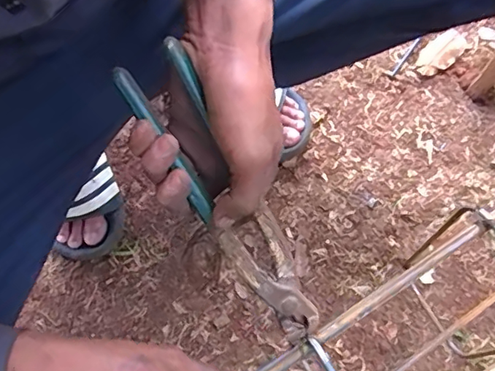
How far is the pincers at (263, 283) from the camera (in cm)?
34.3
